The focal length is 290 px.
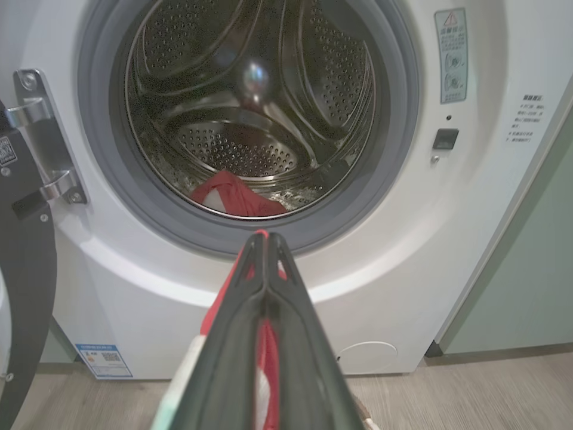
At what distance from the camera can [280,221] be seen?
0.422 meters

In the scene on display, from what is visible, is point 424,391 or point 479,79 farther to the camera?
point 424,391

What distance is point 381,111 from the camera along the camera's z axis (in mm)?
308

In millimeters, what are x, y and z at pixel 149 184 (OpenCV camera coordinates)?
(-167, -37, 354)

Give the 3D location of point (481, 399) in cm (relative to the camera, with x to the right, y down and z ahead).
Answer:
(37.3, 35.2, 56.6)

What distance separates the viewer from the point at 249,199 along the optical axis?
53.7 cm

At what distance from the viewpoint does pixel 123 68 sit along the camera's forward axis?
268 mm

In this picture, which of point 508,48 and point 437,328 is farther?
point 437,328

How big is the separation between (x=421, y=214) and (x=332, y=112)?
0.360 meters

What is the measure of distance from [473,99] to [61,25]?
37.4 cm

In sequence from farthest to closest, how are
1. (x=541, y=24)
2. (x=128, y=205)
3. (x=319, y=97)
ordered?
1. (x=319, y=97)
2. (x=128, y=205)
3. (x=541, y=24)

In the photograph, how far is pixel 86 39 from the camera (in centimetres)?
23.2

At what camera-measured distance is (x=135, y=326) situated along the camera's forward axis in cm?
43.6

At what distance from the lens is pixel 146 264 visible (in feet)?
1.263

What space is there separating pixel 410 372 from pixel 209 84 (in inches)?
28.56

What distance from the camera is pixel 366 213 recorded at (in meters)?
0.360

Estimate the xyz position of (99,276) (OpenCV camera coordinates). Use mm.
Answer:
(-239, 79, 369)

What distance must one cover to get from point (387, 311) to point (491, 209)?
0.200m

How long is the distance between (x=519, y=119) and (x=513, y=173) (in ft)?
0.202

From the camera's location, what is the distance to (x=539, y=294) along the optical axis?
0.460 meters

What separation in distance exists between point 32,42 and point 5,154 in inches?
3.91

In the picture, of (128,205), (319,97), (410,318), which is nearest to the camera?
(128,205)
